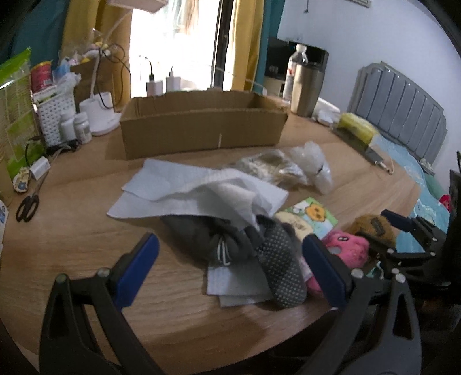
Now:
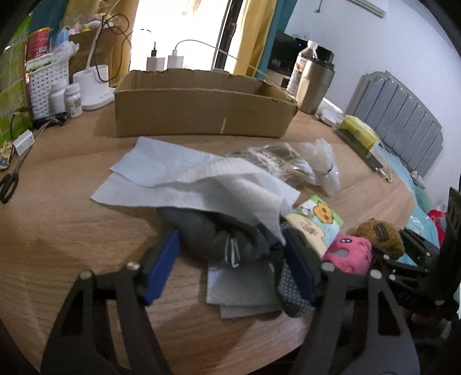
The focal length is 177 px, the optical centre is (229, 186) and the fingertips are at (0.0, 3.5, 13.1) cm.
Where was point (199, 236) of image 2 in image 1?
[196, 239]
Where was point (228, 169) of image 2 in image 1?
[217, 177]
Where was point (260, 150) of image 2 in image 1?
[252, 159]
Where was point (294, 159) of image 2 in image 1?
[283, 163]
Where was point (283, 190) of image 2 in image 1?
[263, 189]
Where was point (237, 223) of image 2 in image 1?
[225, 225]
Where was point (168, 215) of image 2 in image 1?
[170, 222]
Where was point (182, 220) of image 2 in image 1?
[182, 226]
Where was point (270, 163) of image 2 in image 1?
[261, 170]
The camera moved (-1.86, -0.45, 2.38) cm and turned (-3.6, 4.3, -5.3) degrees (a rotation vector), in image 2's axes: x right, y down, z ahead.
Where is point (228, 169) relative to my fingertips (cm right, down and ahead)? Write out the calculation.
Same point in image 1: (217, 177)
Lens distortion: small
With the camera's turn undone = (217, 177) rotated by (3.6, -4.3, 5.3) degrees = (205, 164)
Parallax in x = 205 - 228 = -23 px
Pixels from centre = 205 - 229 = -24 px
Depth = (focal length · move right - pixels from centre · move ahead) / parallax = (177 · (-1.86) - (-24) · 2.38) / (-23) = (-329.22 - (-57.12)) / (-23) = -272.1 / (-23) = 11.8 cm
Right of the camera = (x - centre x) · depth / focal length = (228 - 229) · 11.8 / 177 = -0.1 cm
Down from the camera = (y - centre y) · depth / focal length = (169 - 186) · 11.8 / 177 = -1.1 cm
From the fingertips = (right, down, depth) - fingertips = (-0.1, -1.1, 11.8) - (0.0, 3.5, 13.1) = (-0.1, -4.6, -1.3) cm
Between the fingers? no
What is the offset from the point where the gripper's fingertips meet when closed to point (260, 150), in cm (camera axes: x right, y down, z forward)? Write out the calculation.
Same point in image 1: (252, 159)
Lens distortion: small
With the camera's turn undone = (252, 159) rotated by (3.6, -4.3, 5.3) degrees = (242, 149)
Parallax in x = 242 - 260 = -18 px
Pixels from centre = 242 - 229 = 13 px
Depth = (focal length · move right - pixels from centre · move ahead) / parallax = (177 · (-1.86) - 13 · 2.38) / (-18) = (-329.22 - 30.94) / (-18) = -360.16 / (-18) = 20.0 cm
Right of the camera ≈ 3.6 cm
Down from the camera ≈ -4.2 cm
From the fingertips = (right, down, depth) - fingertips = (3.6, -4.2, 20.0) - (0.0, 3.5, 13.1) = (3.6, -7.7, 6.9) cm
Between the fingers? no
